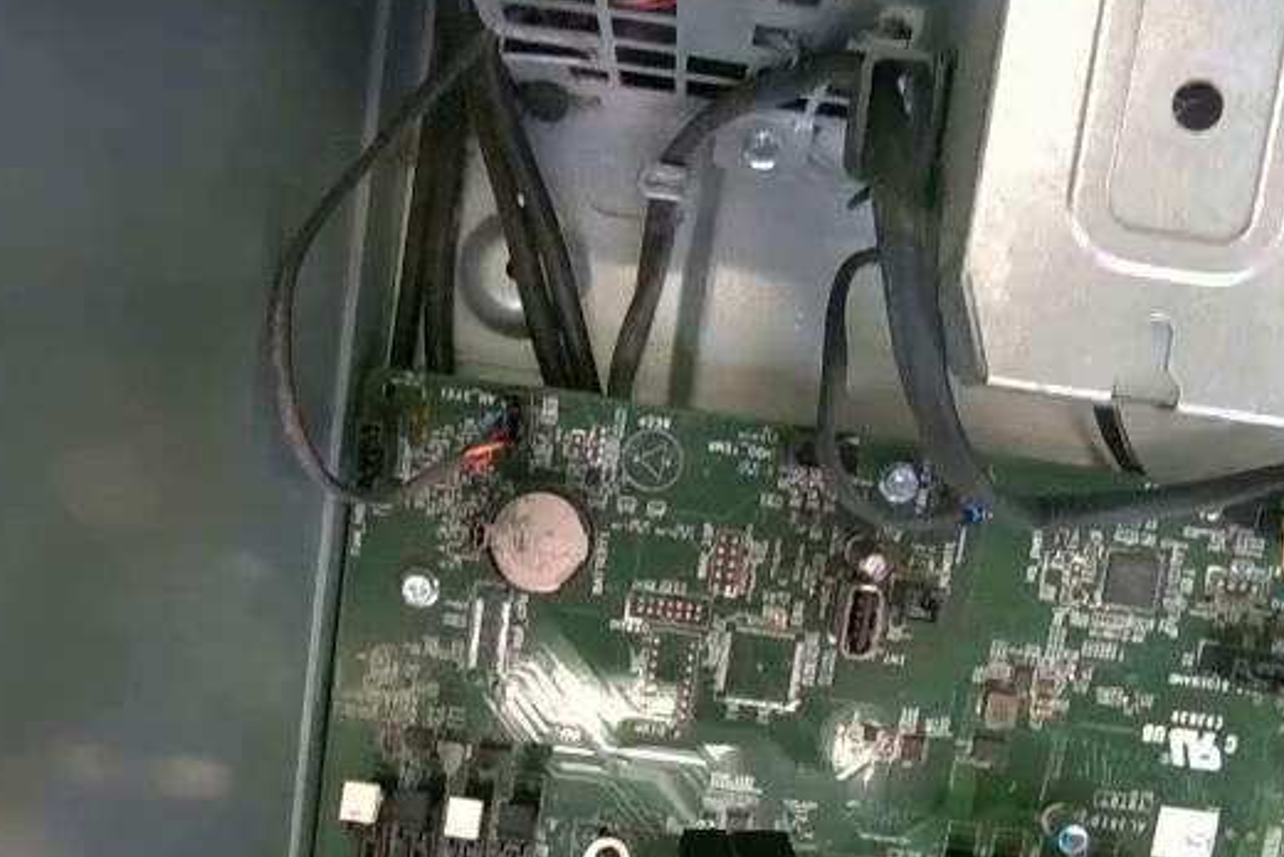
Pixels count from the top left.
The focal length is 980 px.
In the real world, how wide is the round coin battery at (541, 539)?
2.1 centimetres
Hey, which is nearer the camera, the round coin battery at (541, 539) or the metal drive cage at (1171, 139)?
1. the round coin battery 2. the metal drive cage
2
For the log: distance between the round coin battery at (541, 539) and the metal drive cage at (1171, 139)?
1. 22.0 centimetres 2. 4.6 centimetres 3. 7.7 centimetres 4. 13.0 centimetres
4
